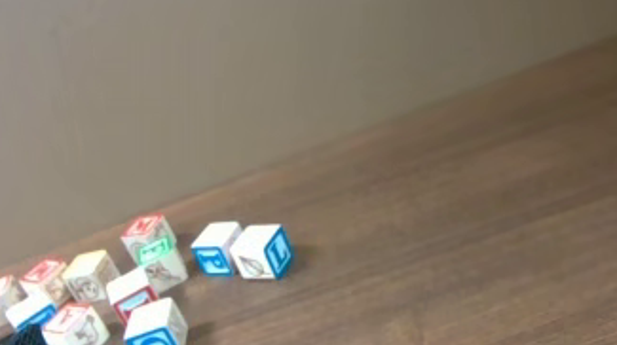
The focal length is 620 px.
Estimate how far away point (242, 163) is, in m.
0.64
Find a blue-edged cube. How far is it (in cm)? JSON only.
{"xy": [154, 336], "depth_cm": 40.2}
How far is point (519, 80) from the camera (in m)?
0.64
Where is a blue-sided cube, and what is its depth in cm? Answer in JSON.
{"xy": [213, 243], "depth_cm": 47.6}
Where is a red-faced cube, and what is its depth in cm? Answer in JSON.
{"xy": [130, 290], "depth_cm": 45.1}
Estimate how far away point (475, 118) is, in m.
0.59
